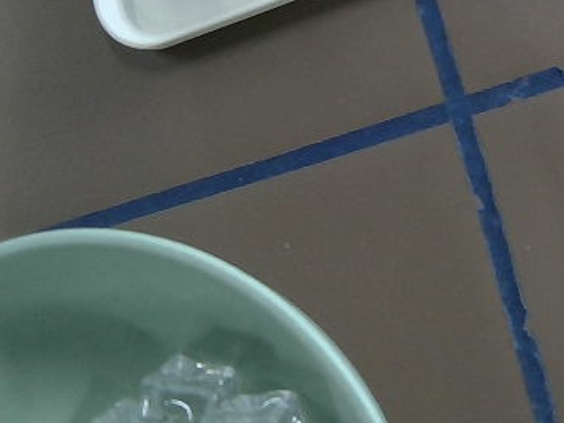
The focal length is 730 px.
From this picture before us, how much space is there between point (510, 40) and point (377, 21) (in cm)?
6.5

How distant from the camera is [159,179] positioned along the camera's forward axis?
39.3 cm

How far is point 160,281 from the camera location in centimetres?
19.8

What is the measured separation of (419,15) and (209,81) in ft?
0.373

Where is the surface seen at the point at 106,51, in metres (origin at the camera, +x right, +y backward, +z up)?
(-0.095, -0.405, 0.087)

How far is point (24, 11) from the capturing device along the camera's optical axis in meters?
0.424

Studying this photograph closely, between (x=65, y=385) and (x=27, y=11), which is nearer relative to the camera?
(x=65, y=385)

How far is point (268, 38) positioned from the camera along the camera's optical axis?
370mm

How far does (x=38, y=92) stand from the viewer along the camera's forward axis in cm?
42.1

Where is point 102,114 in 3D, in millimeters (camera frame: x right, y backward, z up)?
(-97, -406, 53)

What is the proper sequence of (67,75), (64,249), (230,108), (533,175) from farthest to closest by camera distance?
1. (67,75)
2. (230,108)
3. (533,175)
4. (64,249)

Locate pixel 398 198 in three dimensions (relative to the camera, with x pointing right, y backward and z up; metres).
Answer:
(0.055, -0.347, 0.006)

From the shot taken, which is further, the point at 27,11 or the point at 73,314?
the point at 27,11

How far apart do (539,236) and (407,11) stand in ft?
0.404

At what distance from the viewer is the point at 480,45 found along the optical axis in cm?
33.1

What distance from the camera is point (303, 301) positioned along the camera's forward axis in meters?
0.364

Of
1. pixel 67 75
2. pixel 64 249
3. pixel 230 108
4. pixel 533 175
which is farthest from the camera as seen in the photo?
pixel 67 75

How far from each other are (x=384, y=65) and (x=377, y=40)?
0.013 metres

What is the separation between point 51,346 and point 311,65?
0.205m

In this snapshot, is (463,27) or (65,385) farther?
(463,27)

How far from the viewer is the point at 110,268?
196mm

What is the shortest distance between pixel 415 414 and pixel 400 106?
144 millimetres

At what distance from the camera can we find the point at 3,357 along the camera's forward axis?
20.4 centimetres
